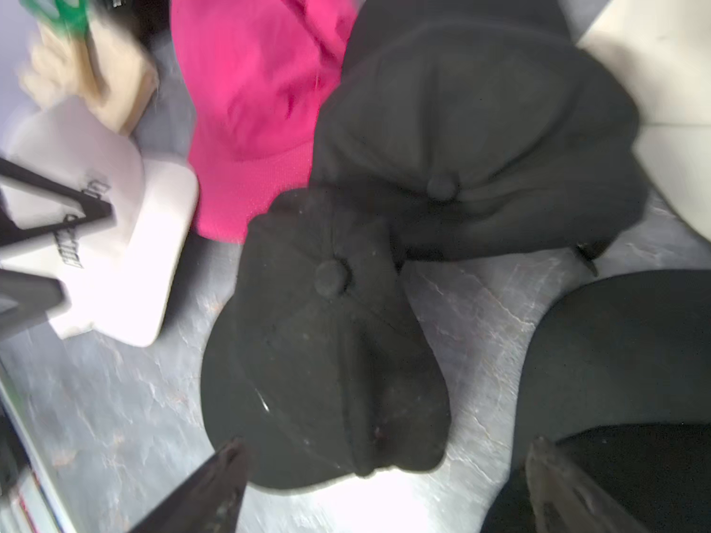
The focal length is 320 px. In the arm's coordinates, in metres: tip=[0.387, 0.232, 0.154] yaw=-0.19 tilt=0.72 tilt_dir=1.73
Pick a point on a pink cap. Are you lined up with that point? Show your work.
Pink cap: pixel (260, 52)
Going straight down, the gripper lands at: (423, 418)
Gap right in the picture: about -0.126 m
Gap up in the picture: about 0.241 m
Picture right, in the arm's axes = (cos(yaw), sin(yaw)) = (cos(-0.19), sin(-0.19)) = (0.982, -0.189)
Picture up, in the arm's axes = (-sin(yaw), cos(yaw)) = (0.189, 0.982)
Move = gap right * picture right + gap up * picture up = -0.126 * (0.982, -0.189) + 0.241 * (0.189, 0.982) = (-0.078, 0.260) m
Target = tip + move = (0.387, 0.232) + (-0.078, 0.260) = (0.309, 0.492) m
Length of the move = sqrt((-0.078)^2 + 0.260^2) = 0.271 m
Lined up (within 0.02 m)? 0.271 >= 0.02, so no
